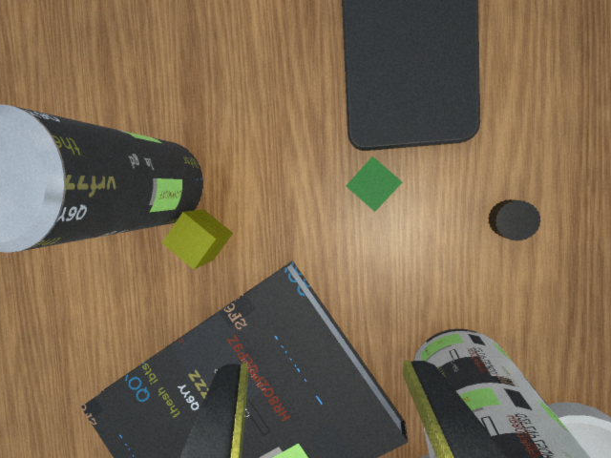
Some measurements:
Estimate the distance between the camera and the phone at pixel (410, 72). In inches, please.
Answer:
Its depth is about 9.3 in.
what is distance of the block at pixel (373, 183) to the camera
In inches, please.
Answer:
About 9.1 in from the camera.
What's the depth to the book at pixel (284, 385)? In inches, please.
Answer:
Estimated at 9.8 in.
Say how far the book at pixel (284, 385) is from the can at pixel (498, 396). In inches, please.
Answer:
About 4.8 in apart.
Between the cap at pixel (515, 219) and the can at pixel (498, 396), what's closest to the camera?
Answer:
That would be the can.
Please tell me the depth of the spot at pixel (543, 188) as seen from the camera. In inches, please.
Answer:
It's about 9.4 in away.
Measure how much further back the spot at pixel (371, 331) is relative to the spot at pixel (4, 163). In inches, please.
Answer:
4.8 in farther.
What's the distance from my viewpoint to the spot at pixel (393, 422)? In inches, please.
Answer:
About 9.5 in from the camera.
